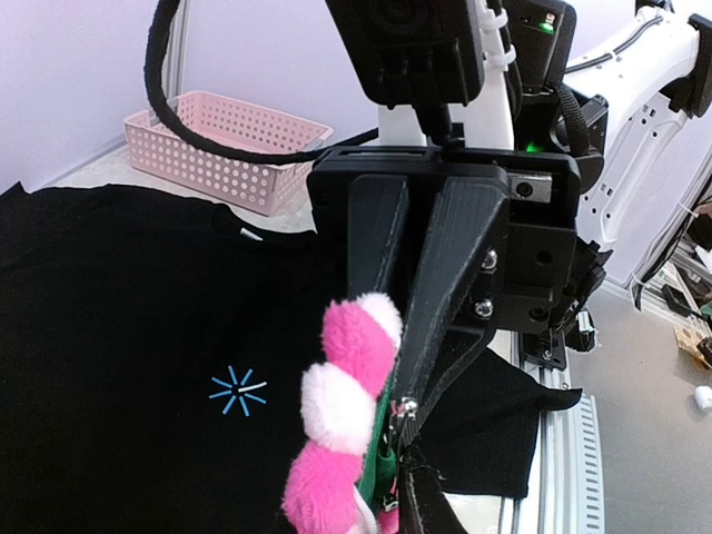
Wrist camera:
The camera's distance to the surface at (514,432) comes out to 359 millimeters.
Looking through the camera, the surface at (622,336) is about 538 millimeters away.
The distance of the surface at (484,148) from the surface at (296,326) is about 311 millimeters.
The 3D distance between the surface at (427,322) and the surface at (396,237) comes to 26 millimeters.
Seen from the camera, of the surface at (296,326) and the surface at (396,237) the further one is the surface at (296,326).
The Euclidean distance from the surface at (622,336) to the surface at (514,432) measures 331 millimeters.
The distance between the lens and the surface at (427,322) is 98 millimeters.
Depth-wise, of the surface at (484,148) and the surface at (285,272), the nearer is the surface at (484,148).
